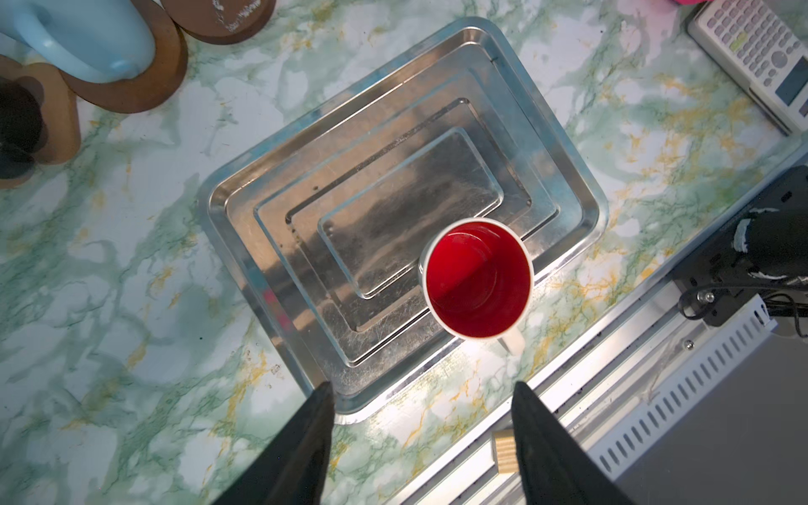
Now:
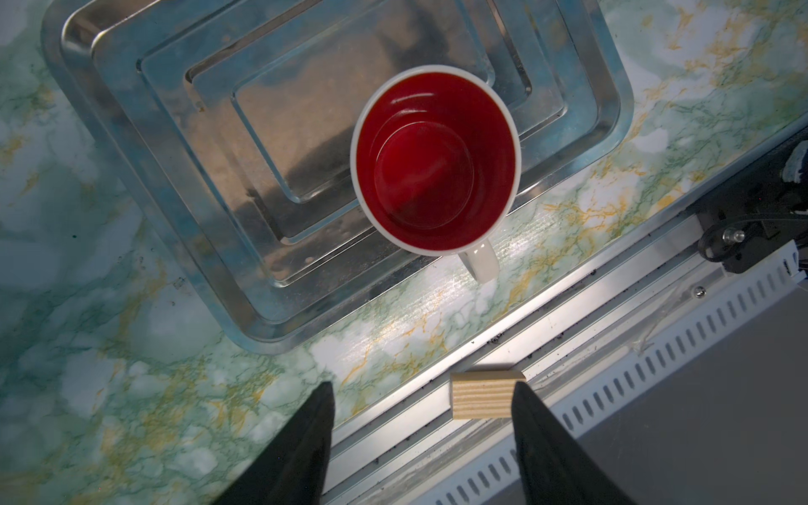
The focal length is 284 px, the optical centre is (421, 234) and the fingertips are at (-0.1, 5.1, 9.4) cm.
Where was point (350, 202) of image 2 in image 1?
[404, 295]
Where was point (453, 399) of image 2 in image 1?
[497, 455]
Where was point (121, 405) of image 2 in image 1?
[225, 479]
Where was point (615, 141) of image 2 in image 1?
[599, 231]
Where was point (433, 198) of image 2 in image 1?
[468, 288]
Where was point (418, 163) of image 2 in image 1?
[455, 263]
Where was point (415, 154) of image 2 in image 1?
[453, 256]
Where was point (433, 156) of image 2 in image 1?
[466, 257]
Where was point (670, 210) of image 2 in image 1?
[652, 279]
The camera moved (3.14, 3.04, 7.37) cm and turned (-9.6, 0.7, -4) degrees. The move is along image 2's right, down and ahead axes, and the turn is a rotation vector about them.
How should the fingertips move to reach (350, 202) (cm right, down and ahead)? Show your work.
Match in image 1: (404, 295)
Lens distortion: small
Corrected for the turn = (404, 295) rotated by (9.6, -0.7, 4) degrees = (398, 245)
Parallax in x = 398 - 350 = 48 px
Pixels from centre = 398 - 421 = -23 px
Depth = (focal length × move right - pixels from centre × move ahead) / parallax = (284 × 3.14 - (-23) × 7.37) / 48 = (891.76 - (-169.51)) / 48 = 1061.27 / 48 = 22.1 cm
Right of the camera = (x - centre x) × depth / focal length = (350 - 421) × 22.1 / 284 = -5.5 cm
Down from the camera = (y - centre y) × depth / focal length = (202 - 234) × 22.1 / 284 = -2.5 cm
Offset = (right, down, depth) - fingertips = (-5.5, -2.5, 22.1) - (-0.1, 5.1, 9.4) = (-5.4, -7.6, 12.7) cm
Between the fingers? no
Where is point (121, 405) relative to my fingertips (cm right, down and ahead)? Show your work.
Match in image 1: (225, 479)
Lens distortion: small
Corrected for the turn = (225, 479) rotated by (9.6, -0.7, 4) degrees = (229, 395)
Parallax in x = 229 - 121 = 108 px
Pixels from centre = 229 - 421 = -192 px
Depth = (focal length × move right - pixels from centre × move ahead) / parallax = (284 × 3.14 - (-192) × 7.37) / 108 = (891.76 - (-1415.04)) / 108 = 2306.8 / 108 = 21.4 cm
Right of the camera ≈ -22.7 cm
Down from the camera ≈ 12.1 cm
Offset = (right, down, depth) - fingertips = (-22.7, 12.1, 21.4) - (-0.1, 5.1, 9.4) = (-22.6, 7.0, 12.0) cm
Between the fingers? no
